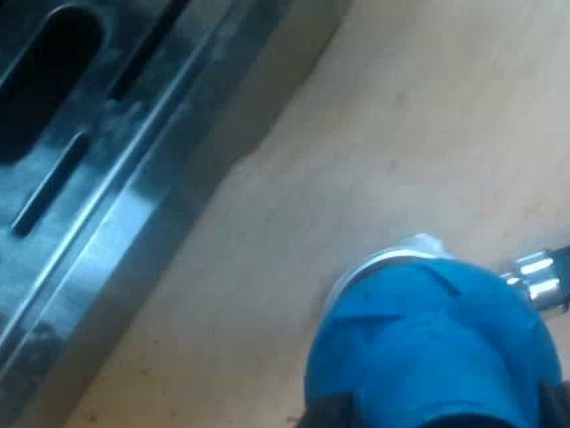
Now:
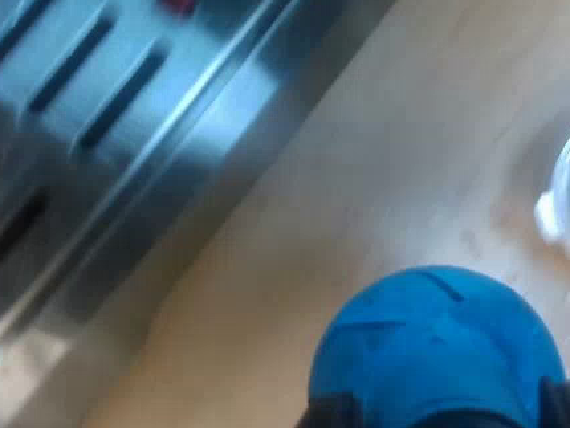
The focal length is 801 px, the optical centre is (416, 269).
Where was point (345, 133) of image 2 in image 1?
[157, 349]
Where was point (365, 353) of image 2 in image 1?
moved
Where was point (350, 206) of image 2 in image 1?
[170, 415]
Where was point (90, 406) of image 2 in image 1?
out of view
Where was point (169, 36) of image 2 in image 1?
out of view
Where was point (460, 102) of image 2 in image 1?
[261, 304]
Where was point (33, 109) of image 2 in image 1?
out of view
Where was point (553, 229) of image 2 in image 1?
hidden
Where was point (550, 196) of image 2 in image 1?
hidden
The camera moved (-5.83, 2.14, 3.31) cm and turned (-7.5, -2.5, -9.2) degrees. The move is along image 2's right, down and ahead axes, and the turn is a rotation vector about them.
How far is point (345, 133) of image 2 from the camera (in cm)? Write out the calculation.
Same point in image 1: (157, 349)
Lens distortion: small
Corrected for the turn = (157, 349) rotated by (7.5, 2.5, 9.2) degrees = (194, 205)
Shift in x = 194 − 345 = -151 px
Pixels from centre = 194 − 416 = -222 px
Depth = (focal length × move right − pixels from centre × move ahead) / shift = (801 × (-5.83) − (-222) × 3.31) / (-151) = (-4669.83 − (-734.82)) / (-151) = -3935.01 / (-151) = 26.1 cm
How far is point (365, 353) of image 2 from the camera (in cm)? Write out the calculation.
Same point in image 1: it moved, so can't triangulate
Depth by eye ≈ 14.2 cm
